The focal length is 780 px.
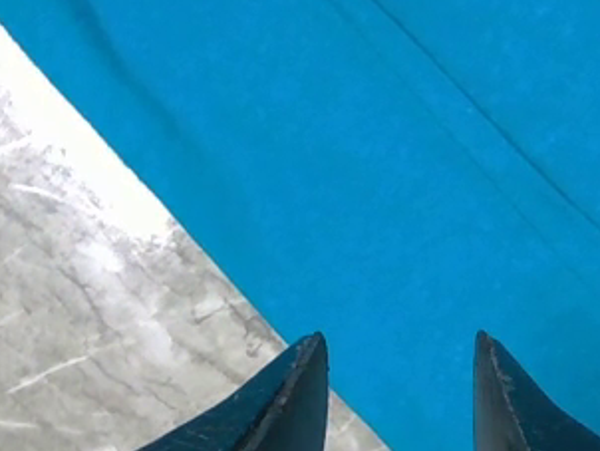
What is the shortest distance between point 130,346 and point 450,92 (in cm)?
13.9

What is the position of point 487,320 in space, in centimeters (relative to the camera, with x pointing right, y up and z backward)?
(6.3, -3.2, -25.5)

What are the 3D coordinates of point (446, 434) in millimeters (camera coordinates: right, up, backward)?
(49, -71, -259)

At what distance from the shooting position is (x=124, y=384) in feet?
0.916

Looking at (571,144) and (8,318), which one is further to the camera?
(8,318)

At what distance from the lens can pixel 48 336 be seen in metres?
0.283

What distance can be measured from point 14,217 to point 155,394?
3.02 inches

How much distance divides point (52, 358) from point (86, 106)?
0.087 m

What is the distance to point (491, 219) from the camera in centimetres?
25.4

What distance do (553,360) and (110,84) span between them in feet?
0.566

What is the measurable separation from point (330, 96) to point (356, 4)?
3.1 centimetres

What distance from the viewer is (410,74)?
257 millimetres

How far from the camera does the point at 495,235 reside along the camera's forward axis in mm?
254

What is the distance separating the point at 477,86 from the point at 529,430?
17.9 centimetres

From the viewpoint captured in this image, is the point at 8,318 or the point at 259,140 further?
the point at 8,318

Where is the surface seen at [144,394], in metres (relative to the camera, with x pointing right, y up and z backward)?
(-0.053, -0.058, -0.278)

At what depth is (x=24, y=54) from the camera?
28.1 cm

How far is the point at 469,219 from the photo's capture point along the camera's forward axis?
10.03 inches

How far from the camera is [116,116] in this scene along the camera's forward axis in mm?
269

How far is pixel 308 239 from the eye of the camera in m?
0.264

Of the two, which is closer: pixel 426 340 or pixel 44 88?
pixel 426 340
